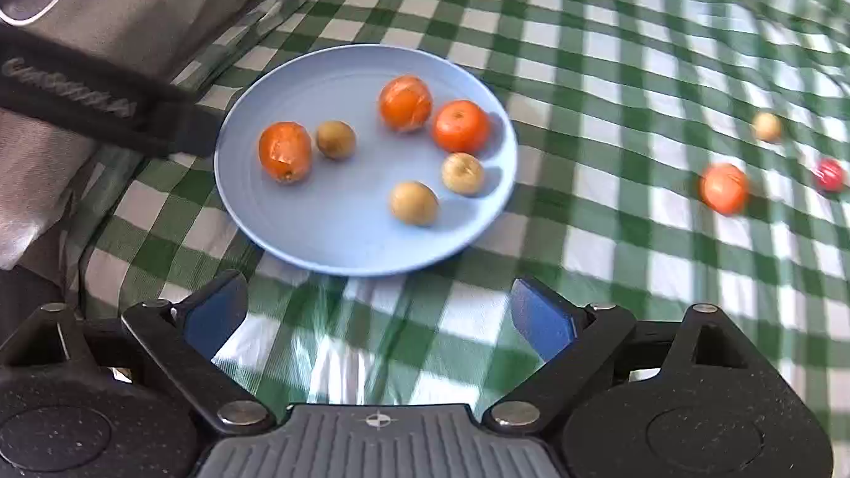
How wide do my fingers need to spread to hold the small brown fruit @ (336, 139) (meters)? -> 0.026 m
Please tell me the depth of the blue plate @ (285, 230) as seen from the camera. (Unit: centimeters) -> 27.3 cm
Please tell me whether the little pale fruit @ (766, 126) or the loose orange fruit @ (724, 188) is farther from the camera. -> the little pale fruit
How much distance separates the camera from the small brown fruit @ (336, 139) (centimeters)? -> 30.0 cm
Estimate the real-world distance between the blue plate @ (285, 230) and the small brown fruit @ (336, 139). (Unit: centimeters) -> 6.9 cm
